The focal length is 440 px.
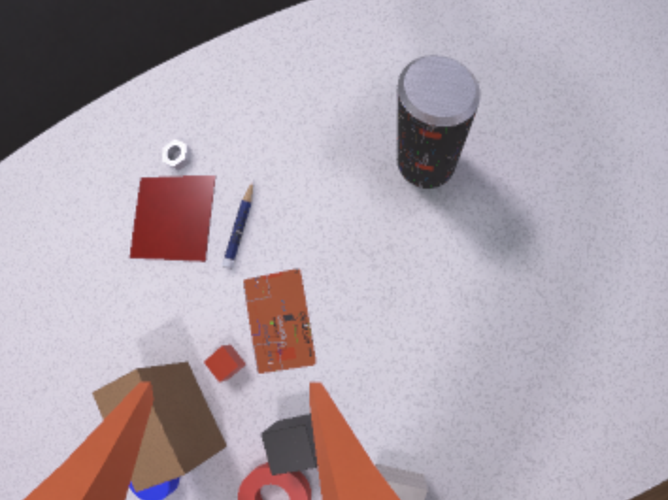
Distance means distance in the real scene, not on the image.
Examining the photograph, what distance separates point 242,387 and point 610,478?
36.0cm

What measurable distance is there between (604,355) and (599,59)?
29.9cm

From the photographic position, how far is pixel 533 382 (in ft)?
1.144

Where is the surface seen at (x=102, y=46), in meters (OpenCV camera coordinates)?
(-0.353, -0.338, 0.593)

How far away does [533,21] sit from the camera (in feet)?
1.335

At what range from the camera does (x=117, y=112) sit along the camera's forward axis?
1.469 ft

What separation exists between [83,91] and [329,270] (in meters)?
0.599

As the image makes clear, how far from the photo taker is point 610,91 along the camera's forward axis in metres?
0.384

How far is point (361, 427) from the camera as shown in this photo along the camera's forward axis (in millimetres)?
359

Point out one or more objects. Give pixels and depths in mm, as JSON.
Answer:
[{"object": "block", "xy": [289, 446], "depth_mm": 313}, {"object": "tile", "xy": [172, 217], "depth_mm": 412}, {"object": "can", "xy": [434, 117], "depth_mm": 260}, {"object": "card", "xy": [280, 321], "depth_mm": 383}, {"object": "box", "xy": [170, 423], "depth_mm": 301}, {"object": "pencil", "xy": [238, 229], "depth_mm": 393}]

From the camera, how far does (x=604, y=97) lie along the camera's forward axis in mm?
384

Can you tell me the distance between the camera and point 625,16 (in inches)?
15.62

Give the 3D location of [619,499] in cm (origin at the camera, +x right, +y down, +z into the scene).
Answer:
(28.2, 22.0, 31.6)

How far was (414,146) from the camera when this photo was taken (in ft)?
1.009
